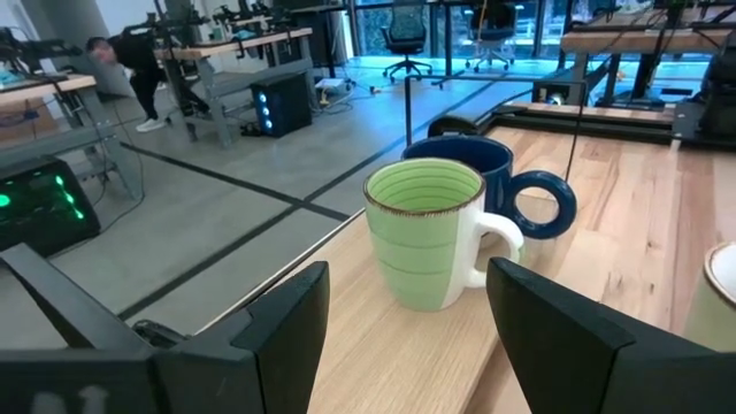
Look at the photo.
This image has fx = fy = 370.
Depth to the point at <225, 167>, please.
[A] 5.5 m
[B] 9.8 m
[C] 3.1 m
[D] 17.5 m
C
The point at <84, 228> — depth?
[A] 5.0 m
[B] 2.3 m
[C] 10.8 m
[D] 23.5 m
B
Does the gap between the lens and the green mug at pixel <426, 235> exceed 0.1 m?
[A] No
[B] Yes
B
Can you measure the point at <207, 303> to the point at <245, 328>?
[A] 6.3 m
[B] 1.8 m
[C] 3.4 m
B
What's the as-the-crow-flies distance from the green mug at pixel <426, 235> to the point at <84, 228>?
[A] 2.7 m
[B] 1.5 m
A
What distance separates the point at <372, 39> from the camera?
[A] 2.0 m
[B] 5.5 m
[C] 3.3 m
B
